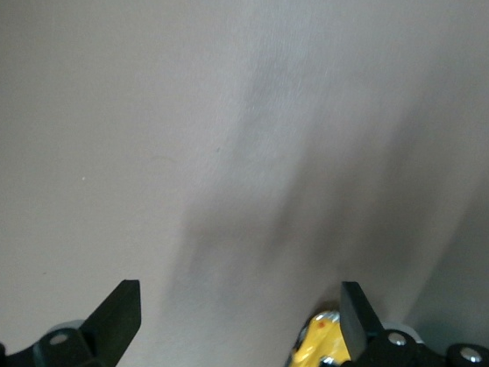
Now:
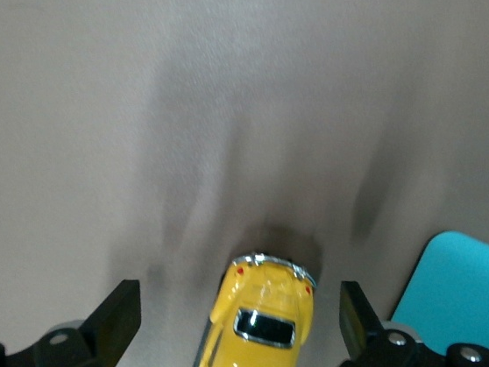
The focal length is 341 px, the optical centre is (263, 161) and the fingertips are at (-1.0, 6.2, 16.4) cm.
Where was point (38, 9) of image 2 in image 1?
[169, 160]
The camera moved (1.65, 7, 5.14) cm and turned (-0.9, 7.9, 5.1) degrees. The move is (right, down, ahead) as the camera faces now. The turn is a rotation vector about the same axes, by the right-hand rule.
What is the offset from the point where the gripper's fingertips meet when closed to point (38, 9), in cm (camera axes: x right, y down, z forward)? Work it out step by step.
Same point in image 1: (169, 160)
Lens distortion: small
Without the rotation = (169, 160) rotated by (0.9, -7.9, -5.1) degrees = (116, 165)
Shift in y = 165 − 9 = 156 px
Pixels from centre = 165 − 161 = 4 px
Depth = (focal length × move down − pixels from centre × move ahead) / shift = (341 × 7 − 4 × 5.14) / 156 = (2387 − 20.56) / 156 = 2366.44 / 156 = 15.2 cm
Right of the camera ≈ -10.2 cm
Down from the camera ≈ -6.9 cm
Offset = (right, down, depth) − fingertips = (-10.2, -6.9, 15.2) − (-1.0, 6.2, 16.4) = (-9.2, -13.1, -1.2) cm
Between the fingers? no
